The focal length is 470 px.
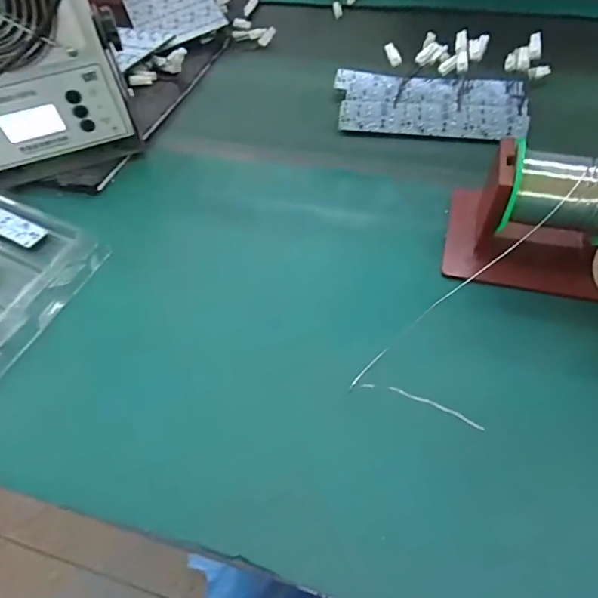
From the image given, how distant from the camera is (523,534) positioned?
1.206 feet

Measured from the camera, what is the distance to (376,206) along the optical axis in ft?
1.443

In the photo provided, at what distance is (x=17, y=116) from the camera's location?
0.451 meters

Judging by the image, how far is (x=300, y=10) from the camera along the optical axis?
0.727 meters

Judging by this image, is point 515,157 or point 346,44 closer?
point 515,157

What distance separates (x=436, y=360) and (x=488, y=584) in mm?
183

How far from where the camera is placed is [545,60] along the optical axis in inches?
21.85

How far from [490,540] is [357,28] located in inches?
26.39

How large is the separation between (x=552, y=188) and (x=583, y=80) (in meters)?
0.264

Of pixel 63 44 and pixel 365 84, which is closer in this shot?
pixel 63 44

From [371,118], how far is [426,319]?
0.241m

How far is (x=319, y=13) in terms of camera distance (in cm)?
72.2

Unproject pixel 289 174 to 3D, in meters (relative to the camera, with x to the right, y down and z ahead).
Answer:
(-0.009, -0.124, 0.473)

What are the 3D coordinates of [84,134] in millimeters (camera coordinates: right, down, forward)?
(-221, -170, 486)

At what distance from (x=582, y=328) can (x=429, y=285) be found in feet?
0.380

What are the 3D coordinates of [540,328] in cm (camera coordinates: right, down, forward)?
(18.4, 2.3, 36.0)

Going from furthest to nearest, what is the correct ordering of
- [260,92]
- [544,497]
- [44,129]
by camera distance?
[260,92], [44,129], [544,497]

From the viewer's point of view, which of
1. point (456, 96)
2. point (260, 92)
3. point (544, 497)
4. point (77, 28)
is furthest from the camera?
point (260, 92)

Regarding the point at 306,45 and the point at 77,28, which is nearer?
the point at 77,28

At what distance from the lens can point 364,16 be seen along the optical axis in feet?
2.315

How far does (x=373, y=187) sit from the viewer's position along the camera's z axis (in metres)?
0.453

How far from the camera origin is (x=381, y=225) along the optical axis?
1.397ft

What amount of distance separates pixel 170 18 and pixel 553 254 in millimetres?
618
